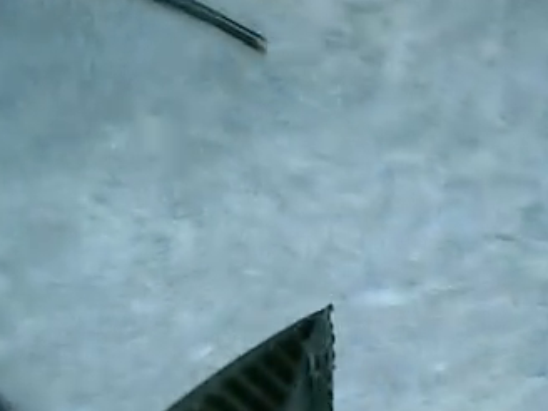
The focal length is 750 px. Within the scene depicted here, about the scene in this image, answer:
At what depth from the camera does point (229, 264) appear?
22.6 centimetres

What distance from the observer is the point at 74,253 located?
9.32 inches

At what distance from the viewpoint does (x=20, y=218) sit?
238 millimetres

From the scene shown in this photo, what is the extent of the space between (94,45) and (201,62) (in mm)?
30

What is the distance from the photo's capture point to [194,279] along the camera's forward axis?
23.0 cm

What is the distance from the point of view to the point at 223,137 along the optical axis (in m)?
0.215

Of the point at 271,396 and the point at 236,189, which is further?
the point at 236,189

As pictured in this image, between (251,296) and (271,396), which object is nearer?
(271,396)

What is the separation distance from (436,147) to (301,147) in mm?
37

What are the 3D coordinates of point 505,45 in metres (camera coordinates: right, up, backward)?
(0.059, 0.041, -0.191)

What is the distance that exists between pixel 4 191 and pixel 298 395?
0.500 ft

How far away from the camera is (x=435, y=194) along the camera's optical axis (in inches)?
8.10

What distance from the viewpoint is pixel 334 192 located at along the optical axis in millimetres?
212

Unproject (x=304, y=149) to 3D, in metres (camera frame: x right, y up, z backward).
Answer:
(0.009, 0.016, -0.211)

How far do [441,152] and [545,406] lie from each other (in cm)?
8.4

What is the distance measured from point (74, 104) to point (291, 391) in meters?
0.138

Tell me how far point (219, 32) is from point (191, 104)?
0.070ft

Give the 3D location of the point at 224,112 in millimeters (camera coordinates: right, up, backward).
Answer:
(-13, 26, -213)

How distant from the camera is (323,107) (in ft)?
0.676

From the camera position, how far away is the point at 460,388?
220 mm
